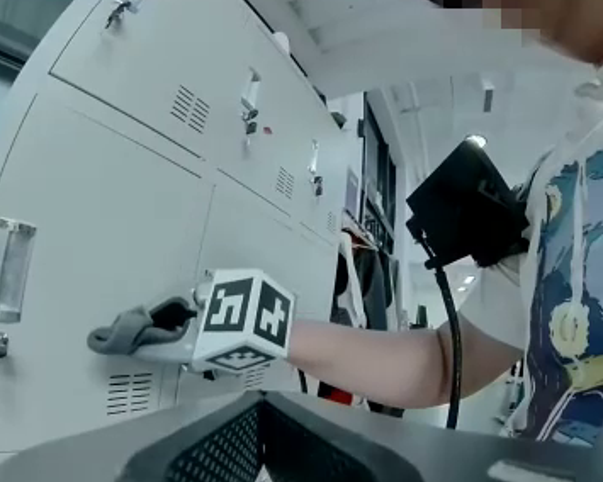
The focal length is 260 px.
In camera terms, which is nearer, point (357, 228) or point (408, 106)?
point (357, 228)

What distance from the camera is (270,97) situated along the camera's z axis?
22.72 inches

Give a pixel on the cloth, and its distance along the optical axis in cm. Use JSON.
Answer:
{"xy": [126, 333], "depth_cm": 22.9}

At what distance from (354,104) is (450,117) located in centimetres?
356.0

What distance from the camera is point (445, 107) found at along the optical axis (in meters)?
4.69

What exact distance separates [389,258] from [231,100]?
1.66 meters

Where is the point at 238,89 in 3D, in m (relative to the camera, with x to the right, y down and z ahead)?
(-0.120, -0.315, 0.482)

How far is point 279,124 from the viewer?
605mm

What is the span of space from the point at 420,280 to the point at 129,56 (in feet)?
23.48

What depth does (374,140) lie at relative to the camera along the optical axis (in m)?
5.12

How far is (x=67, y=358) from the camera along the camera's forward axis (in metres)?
0.21

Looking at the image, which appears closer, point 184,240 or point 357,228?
point 184,240

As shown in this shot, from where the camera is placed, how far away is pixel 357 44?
5.260ft

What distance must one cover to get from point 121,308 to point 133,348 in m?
0.07

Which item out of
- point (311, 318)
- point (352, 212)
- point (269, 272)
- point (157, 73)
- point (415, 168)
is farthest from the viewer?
point (415, 168)

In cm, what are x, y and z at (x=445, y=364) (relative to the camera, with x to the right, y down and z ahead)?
(18.7, 15.0, 28.7)

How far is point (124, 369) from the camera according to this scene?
0.887 feet

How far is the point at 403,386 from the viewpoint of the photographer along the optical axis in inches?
11.17
